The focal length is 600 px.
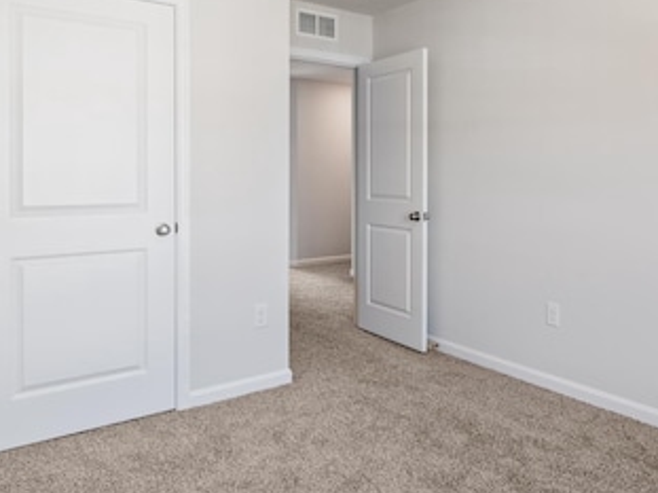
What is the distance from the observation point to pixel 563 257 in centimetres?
313

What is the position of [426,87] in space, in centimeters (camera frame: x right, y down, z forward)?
(64, -104, 378)

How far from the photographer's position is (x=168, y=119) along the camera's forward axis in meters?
3.10

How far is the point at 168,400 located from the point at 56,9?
1912mm

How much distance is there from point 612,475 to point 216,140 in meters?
2.42

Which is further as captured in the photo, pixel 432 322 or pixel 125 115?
pixel 432 322

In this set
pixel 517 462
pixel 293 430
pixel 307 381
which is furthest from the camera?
pixel 307 381

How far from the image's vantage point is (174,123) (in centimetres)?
311

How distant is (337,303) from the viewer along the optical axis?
5650mm

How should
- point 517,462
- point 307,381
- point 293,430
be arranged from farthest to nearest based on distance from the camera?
point 307,381, point 293,430, point 517,462

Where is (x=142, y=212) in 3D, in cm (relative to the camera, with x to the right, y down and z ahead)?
(-87, -18, 311)

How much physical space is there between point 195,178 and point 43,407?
3.94 ft

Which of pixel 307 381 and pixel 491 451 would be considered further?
pixel 307 381

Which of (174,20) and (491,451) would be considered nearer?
(491,451)

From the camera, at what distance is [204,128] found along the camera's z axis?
320 centimetres

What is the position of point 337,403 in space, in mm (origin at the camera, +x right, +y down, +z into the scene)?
(73, 797, 3245)

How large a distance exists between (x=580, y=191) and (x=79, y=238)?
2.45 m

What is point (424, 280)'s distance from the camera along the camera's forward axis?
394 cm

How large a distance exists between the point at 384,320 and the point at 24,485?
93.4 inches

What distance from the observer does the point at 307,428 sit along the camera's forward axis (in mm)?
2963

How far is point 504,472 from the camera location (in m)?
2.40

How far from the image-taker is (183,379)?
3.29 metres

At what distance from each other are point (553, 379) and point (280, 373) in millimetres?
1525
